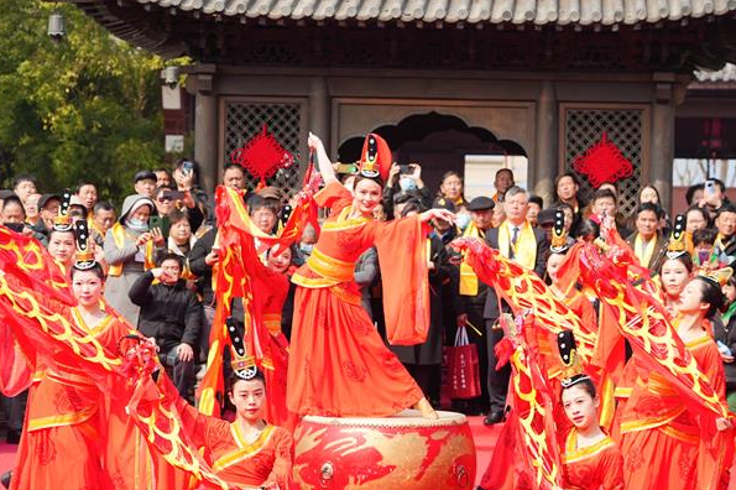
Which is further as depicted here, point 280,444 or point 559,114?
point 559,114

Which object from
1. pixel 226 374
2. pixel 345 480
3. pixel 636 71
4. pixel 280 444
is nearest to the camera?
pixel 280 444

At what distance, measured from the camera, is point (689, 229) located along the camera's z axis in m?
11.4

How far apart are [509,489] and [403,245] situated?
159 cm

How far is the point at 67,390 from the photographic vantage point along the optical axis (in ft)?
24.3

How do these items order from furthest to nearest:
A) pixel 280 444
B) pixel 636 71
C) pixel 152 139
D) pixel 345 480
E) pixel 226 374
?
pixel 152 139 > pixel 636 71 > pixel 226 374 > pixel 345 480 > pixel 280 444

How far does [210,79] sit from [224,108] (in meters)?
0.28

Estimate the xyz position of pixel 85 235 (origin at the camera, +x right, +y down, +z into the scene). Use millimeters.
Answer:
(-1576, -51, 8324)

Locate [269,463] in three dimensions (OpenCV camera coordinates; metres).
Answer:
(-0.43, 0.95, 6.42)

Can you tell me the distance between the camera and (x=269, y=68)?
13272 millimetres

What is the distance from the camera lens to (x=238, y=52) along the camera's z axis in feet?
43.6

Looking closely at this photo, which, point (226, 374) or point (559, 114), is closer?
point (226, 374)

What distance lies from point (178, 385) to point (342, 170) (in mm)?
3073

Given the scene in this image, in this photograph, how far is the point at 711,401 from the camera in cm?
702

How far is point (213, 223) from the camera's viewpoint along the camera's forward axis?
1145cm

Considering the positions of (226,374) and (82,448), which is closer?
(82,448)

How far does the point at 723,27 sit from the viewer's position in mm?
12815

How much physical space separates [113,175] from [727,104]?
9.18 meters

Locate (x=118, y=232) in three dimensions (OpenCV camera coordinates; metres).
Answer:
(-1.88, -0.10, 11.22)

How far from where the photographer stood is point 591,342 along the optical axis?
7.99 meters

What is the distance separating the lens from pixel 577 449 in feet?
20.7

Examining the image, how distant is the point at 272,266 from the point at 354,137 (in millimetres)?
4249

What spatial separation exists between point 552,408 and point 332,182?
3.29 metres
